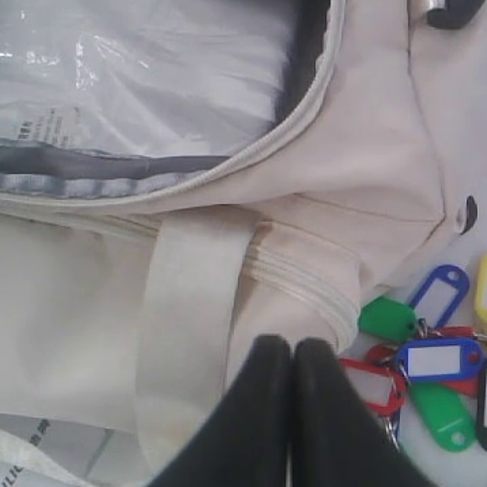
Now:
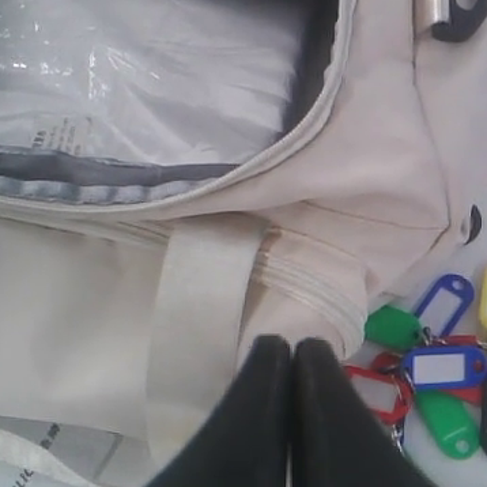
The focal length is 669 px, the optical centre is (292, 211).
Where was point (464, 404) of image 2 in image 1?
[460, 396]
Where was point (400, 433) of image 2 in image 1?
[395, 426]
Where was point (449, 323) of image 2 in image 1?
[444, 314]
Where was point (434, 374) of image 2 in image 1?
[429, 366]
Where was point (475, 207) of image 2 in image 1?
[471, 197]
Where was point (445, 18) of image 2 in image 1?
[440, 4]
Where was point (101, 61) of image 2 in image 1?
[89, 50]
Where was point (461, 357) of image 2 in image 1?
[457, 348]
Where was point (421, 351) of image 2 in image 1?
[415, 343]
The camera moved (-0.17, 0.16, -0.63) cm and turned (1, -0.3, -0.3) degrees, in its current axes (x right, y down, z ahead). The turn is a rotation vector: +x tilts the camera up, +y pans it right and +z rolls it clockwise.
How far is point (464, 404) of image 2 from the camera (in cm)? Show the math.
Same point in image 1: (460, 396)
Lens distortion: small
Corrected for the turn = (460, 396) rotated by (-1, 0.3, 0.3) degrees = (464, 410)
Parallax in y = 410 − 404 = 6 px, too small to triangulate
Depth by eye ≈ 35.6 cm
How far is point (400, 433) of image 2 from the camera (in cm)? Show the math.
Same point in image 1: (395, 426)
Lens distortion: small
Corrected for the turn = (395, 426) rotated by (-1, 0.3, 0.3) degrees = (398, 440)
Parallax in y = 440 − 433 = 7 px, too small to triangulate
Depth by eye ≈ 34.5 cm
